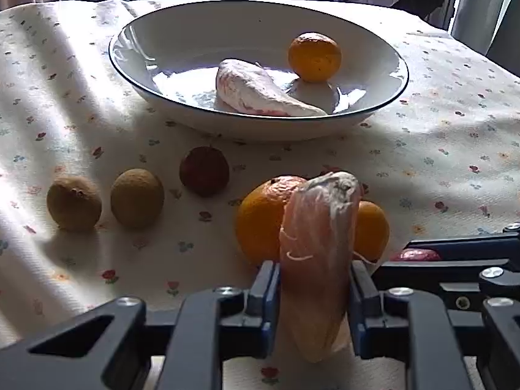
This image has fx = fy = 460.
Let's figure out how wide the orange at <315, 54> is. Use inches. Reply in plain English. 1.5 in wide.
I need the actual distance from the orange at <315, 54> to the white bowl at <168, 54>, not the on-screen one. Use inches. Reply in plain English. approx 4.4 in
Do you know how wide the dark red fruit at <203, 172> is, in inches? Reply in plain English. About 1.0 in.
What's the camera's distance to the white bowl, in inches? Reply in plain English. About 12.9 in from the camera.
